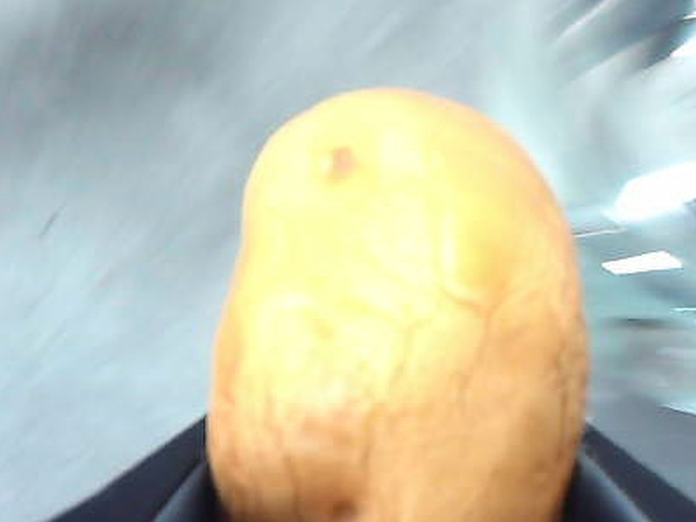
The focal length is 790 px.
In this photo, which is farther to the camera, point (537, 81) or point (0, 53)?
point (0, 53)

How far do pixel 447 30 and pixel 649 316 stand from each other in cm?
22.2

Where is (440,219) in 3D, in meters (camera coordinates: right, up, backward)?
(0.011, 0.005, -0.092)

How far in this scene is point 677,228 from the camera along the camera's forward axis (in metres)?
0.229

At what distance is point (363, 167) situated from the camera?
97 mm

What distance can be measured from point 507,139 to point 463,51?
32.1 centimetres

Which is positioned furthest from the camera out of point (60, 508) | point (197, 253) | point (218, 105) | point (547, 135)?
point (218, 105)

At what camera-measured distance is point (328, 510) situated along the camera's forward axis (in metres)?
0.086

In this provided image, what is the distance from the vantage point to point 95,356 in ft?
1.224

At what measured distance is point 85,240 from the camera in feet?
1.297

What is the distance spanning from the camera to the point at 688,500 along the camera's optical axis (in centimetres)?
9.6

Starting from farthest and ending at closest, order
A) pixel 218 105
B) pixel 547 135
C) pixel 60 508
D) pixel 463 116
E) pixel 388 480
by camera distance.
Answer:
pixel 218 105 → pixel 60 508 → pixel 547 135 → pixel 463 116 → pixel 388 480

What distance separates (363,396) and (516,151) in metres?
0.043

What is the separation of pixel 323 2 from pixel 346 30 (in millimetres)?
22

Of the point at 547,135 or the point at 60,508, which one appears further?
the point at 60,508

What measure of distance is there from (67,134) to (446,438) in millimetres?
375

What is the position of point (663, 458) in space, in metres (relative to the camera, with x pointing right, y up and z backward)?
(0.135, -0.085, -0.331)

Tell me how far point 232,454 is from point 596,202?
0.590 feet

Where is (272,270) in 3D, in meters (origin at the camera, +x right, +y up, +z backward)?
(-0.009, -0.001, -0.095)

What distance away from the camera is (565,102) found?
0.251 metres

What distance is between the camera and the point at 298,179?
0.100 meters

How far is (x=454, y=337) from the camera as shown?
0.088 meters

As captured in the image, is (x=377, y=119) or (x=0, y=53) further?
(x=0, y=53)
